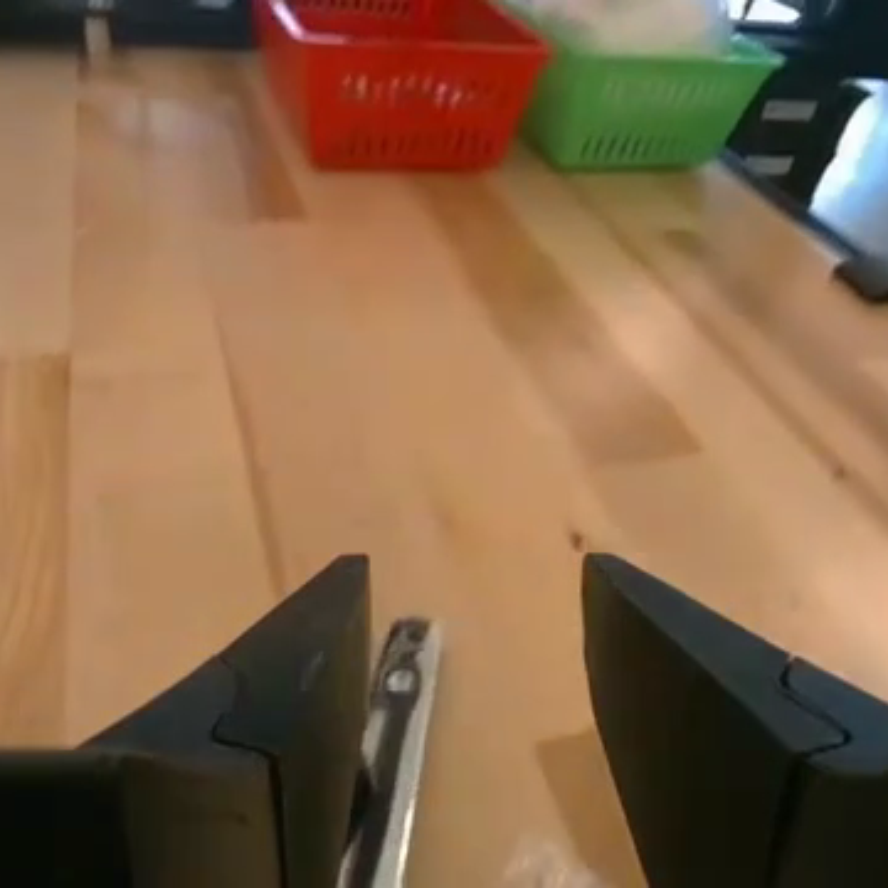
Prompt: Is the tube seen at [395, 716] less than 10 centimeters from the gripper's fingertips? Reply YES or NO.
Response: YES

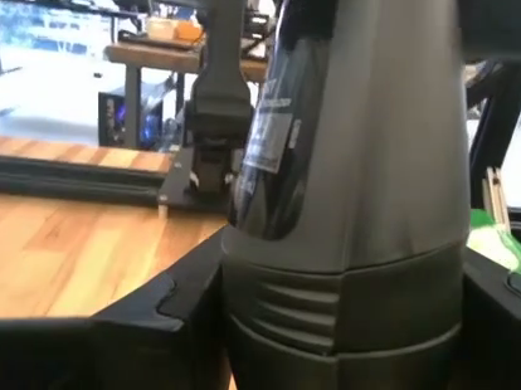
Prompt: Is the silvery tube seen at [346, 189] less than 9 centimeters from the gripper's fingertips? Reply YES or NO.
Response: YES

